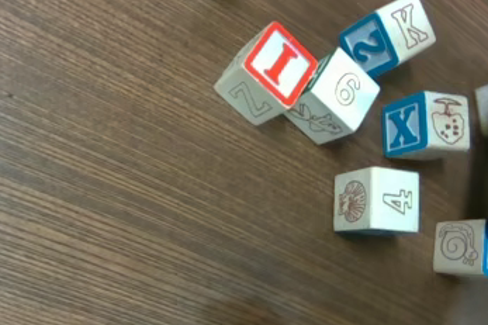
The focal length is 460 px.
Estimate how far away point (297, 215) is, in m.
0.236
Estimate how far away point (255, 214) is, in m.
0.228
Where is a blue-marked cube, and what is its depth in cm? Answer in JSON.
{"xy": [425, 121], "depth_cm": 23.2}
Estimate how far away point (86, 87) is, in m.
0.203
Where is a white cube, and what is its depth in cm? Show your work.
Position in the image: (376, 192)
Edge pixels: (376, 168), (376, 234)
Size in the image = 234 − 168 = 66 px
True size ≈ 3.2 cm
Distance from the camera = focal length × true size / size in the image = 460 × 3.2 / 66 = 22.3 cm
